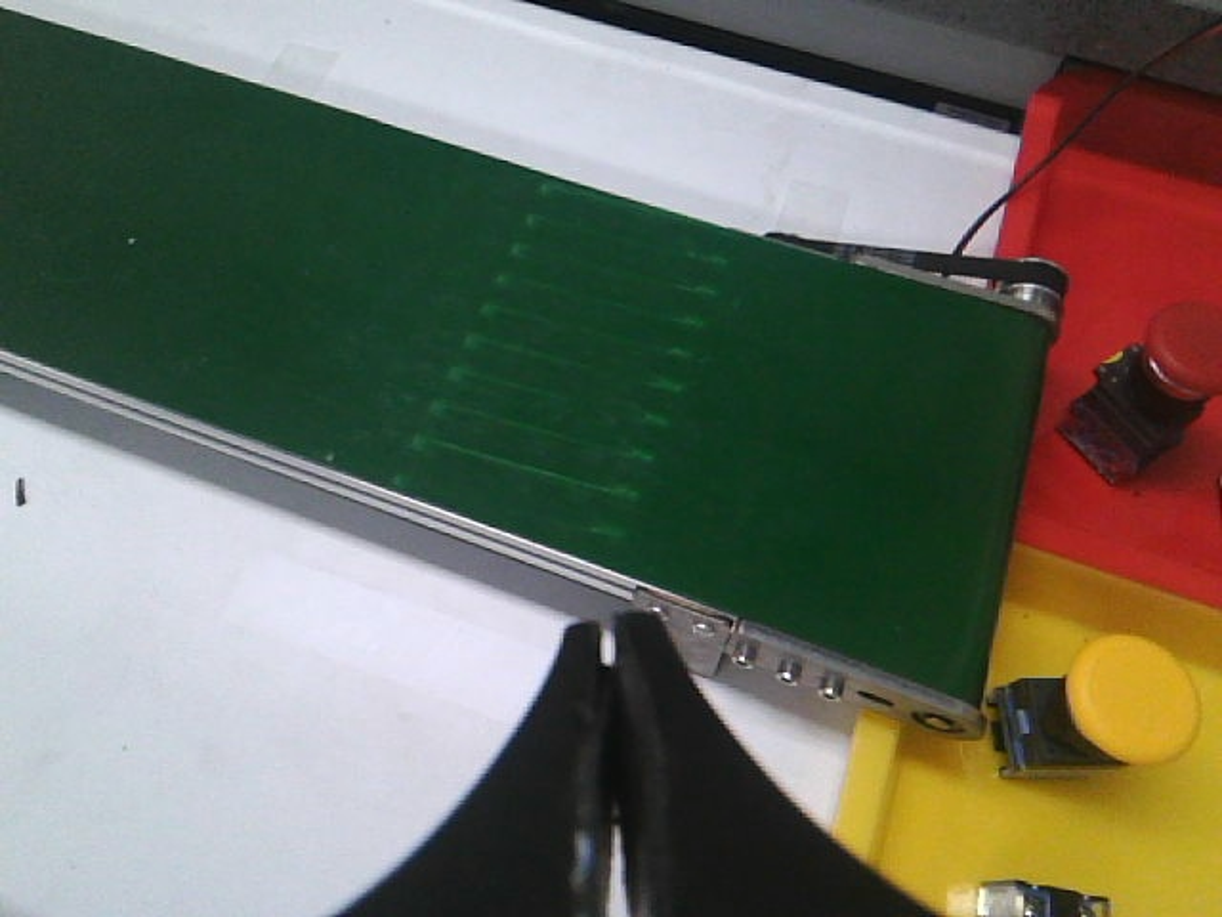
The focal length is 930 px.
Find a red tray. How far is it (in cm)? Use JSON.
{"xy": [1127, 209], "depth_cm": 45.0}
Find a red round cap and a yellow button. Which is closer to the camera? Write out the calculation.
Red round cap: pixel (1186, 333), depth ≈ 33.1 cm
Yellow button: pixel (1131, 696), depth ≈ 27.5 cm
Compare the depths: 27.5 < 33.1
Answer: yellow button
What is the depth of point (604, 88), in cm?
49.0
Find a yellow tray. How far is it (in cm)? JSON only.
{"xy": [1131, 835], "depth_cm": 32.9}
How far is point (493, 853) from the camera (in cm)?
6.8
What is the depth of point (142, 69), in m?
0.406
